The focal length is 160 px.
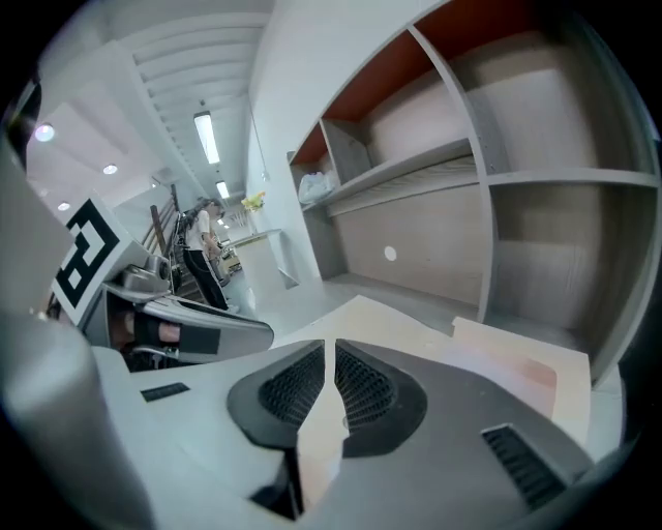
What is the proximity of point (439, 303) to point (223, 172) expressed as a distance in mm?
3994

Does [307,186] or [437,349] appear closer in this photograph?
[437,349]

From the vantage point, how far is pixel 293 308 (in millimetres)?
544

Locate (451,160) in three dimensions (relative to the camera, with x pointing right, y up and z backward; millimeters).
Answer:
(244, 204, -227)

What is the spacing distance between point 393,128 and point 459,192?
230 mm

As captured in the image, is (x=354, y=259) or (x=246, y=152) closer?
(x=354, y=259)

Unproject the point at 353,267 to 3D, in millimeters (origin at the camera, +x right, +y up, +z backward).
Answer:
(114, -18, -713)

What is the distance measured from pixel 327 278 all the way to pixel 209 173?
11.813 ft

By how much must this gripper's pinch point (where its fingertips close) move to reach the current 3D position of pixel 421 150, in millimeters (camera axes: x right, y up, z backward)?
(149, 226, -79)

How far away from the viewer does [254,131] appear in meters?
1.342

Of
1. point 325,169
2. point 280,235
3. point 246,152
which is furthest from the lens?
point 246,152

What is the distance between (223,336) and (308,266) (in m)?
1.174

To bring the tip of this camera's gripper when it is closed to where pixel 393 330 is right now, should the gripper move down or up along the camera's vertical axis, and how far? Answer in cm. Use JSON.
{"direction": "down", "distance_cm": 9.6}

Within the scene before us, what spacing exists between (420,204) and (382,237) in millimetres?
175

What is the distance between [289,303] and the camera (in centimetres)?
59.7

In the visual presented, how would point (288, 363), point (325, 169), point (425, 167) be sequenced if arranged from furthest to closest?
point (325, 169)
point (425, 167)
point (288, 363)

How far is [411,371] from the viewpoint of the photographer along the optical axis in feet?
0.198

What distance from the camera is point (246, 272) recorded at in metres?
1.176

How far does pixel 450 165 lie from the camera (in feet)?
0.766

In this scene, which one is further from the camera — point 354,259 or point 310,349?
point 354,259

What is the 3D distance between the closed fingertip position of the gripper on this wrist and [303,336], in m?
0.312

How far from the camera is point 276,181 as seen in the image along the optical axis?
1.239 meters

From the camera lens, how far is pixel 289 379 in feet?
0.226

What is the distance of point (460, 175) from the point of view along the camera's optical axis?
229 mm

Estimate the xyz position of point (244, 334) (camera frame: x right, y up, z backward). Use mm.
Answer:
(-64, -54, -103)

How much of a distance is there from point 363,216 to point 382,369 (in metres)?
0.530

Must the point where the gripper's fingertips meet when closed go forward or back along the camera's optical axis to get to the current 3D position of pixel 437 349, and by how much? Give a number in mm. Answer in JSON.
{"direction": "forward", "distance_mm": 127}
